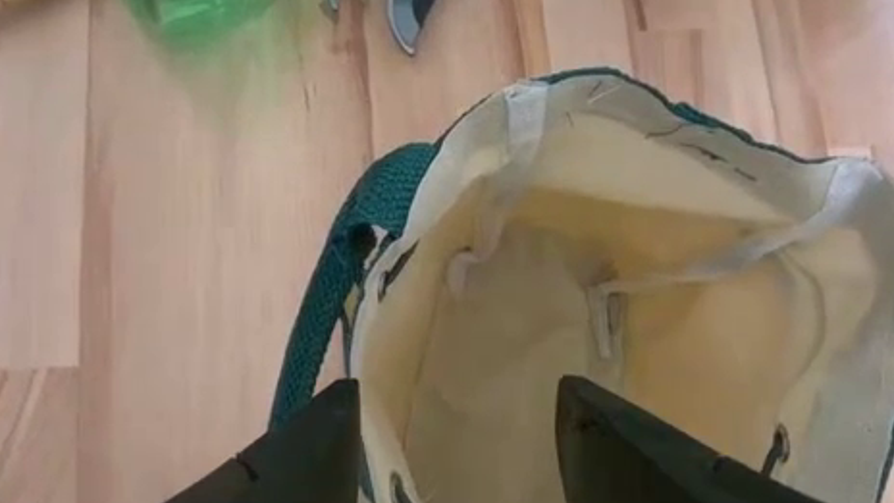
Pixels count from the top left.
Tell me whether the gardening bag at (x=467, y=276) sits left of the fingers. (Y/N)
N

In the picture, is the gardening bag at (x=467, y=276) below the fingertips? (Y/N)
N

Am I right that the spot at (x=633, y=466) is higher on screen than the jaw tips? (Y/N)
N

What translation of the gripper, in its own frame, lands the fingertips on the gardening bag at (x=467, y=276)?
right: 1.7 cm, down: 3.6 cm, forward: 17.5 cm

